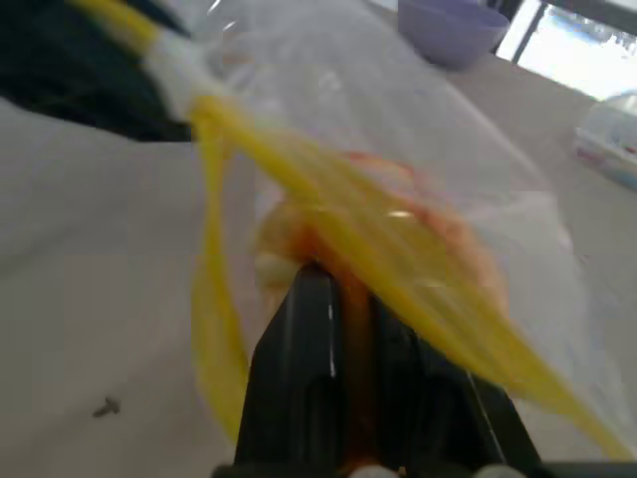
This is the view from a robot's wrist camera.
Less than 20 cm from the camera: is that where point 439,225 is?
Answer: yes
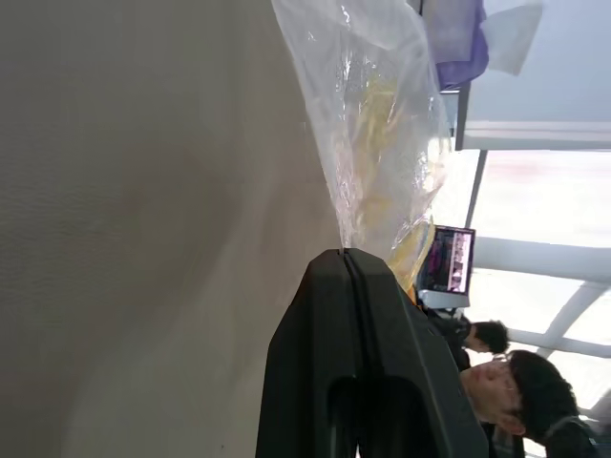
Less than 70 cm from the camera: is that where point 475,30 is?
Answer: yes
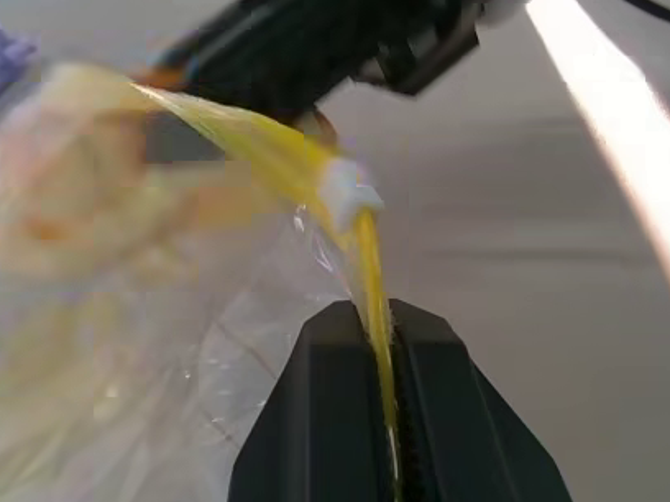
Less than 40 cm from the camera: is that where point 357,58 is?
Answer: yes
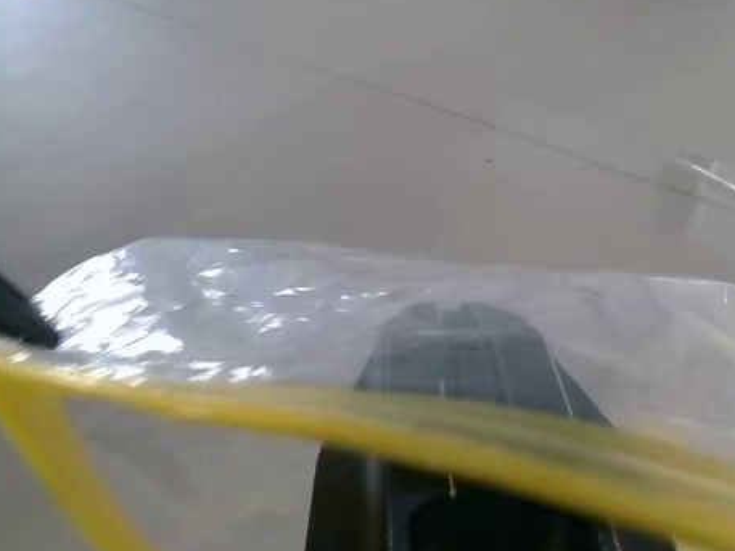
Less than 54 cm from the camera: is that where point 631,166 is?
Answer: yes
